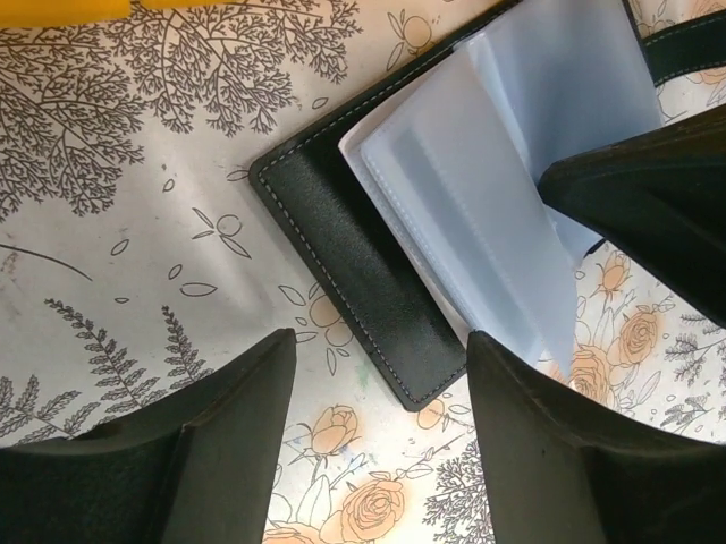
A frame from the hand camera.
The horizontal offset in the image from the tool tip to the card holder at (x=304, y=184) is 0.9 in left.
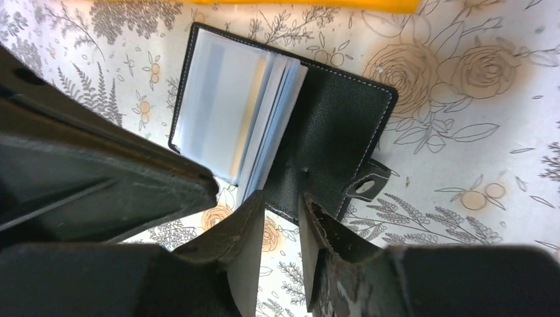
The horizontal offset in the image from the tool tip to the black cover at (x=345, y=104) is 1.5 in right.
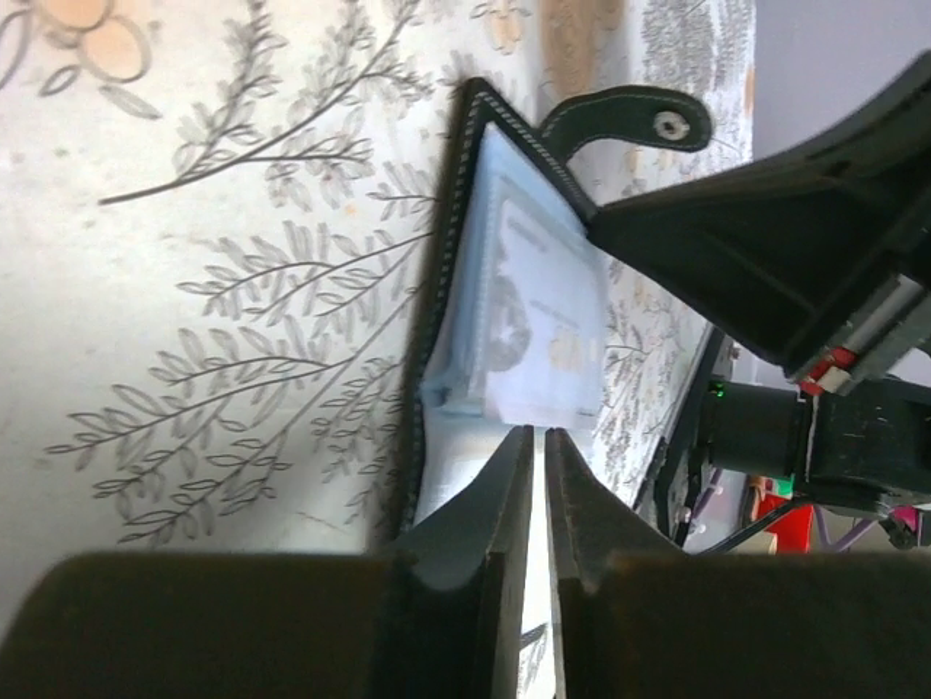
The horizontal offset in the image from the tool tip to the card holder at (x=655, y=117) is 1.3 in right.
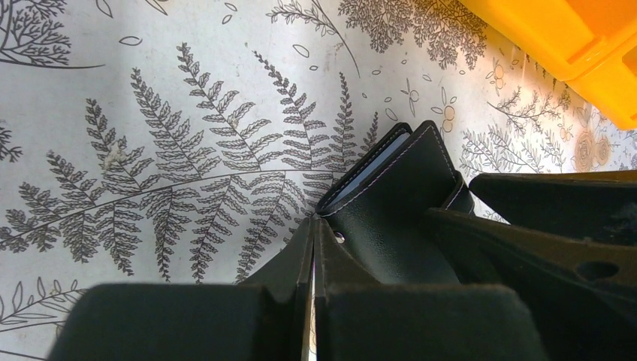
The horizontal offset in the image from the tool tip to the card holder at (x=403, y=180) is 1.7 in right.
